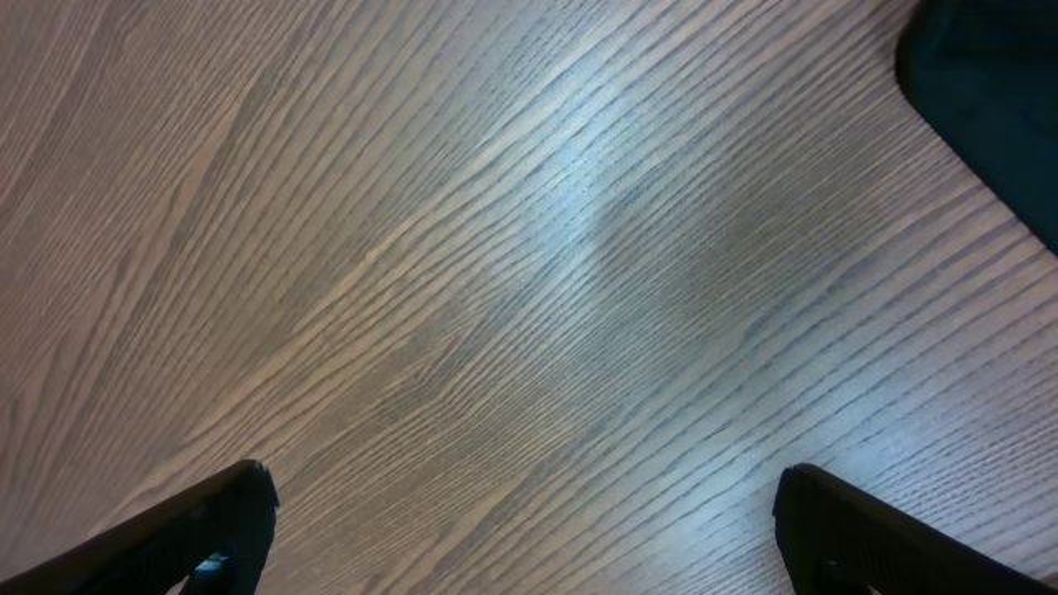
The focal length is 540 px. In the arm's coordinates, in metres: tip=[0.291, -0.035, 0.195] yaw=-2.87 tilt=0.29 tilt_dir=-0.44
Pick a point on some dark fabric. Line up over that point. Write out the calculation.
Dark fabric: at (979, 43)
Going straight down, the gripper lands at: (610, 272)
Error right in the image ~ 0.144 m
Error up in the image ~ 0.104 m
Image right, in the arm's axes = (cos(yaw), sin(yaw)) = (cos(-2.87), sin(-2.87)) = (-0.963, -0.268)
Image up, in the arm's axes = (-sin(yaw), cos(yaw)) = (0.268, -0.963)
Move = error right * image right + error up * image up = 0.144 * (-0.963, -0.268) + 0.104 * (0.268, -0.963) = (-0.111, -0.139) m
Goal = tip + move = (0.291, -0.035) + (-0.111, -0.139) = (0.180, -0.174) m
Distance to move = sqrt((-0.111)**2 + (-0.139)**2) = 0.178 m
Lined up already (within 0.02 m)? 0.178 >= 0.02, so no
